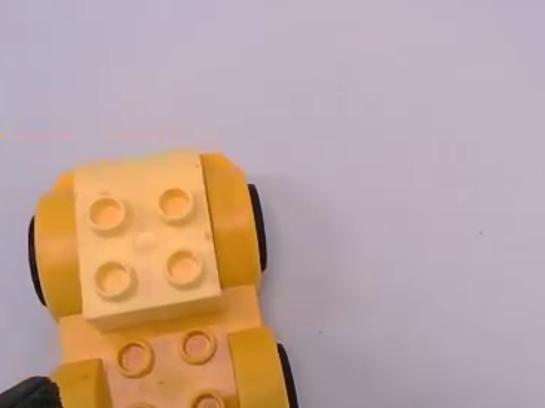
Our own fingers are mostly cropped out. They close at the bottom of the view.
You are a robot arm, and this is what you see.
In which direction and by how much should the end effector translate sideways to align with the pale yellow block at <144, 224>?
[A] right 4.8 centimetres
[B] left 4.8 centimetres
[B]
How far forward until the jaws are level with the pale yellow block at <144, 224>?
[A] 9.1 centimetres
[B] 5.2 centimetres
[B]
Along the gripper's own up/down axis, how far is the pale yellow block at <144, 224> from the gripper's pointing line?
up 0.5 centimetres
